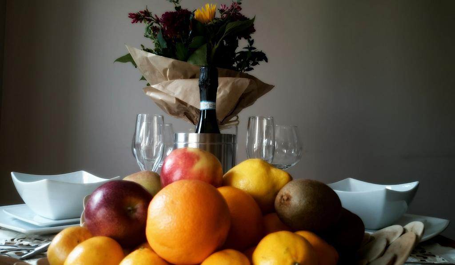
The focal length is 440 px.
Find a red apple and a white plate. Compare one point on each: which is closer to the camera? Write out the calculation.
Red apple: pixel (118, 212), depth ~ 52.5 cm
White plate: pixel (428, 222), depth ~ 77.5 cm
Depths: 52.5 < 77.5
Closer: red apple
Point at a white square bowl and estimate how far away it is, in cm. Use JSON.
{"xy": [56, 192], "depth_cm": 73.1}
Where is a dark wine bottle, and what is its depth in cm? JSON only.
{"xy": [208, 100], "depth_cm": 86.1}
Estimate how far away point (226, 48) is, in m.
1.09
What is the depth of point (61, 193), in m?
0.73
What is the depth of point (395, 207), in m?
0.73
